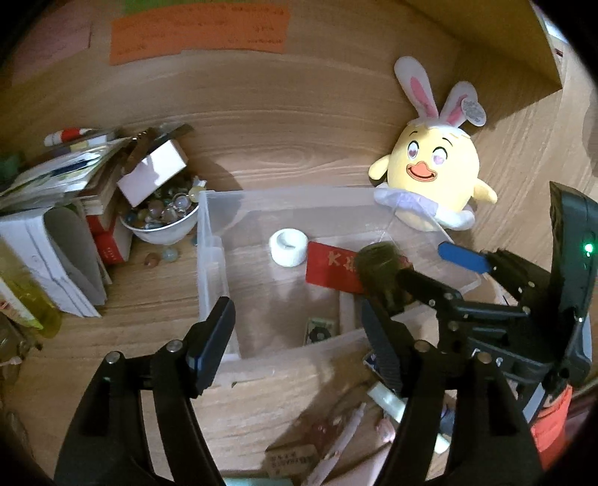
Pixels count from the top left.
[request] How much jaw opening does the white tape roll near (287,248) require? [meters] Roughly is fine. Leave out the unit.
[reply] 0.04
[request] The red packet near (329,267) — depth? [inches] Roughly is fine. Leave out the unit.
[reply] 9
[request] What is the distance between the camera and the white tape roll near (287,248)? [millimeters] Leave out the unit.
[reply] 240
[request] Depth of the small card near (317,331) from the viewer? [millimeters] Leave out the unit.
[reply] 189
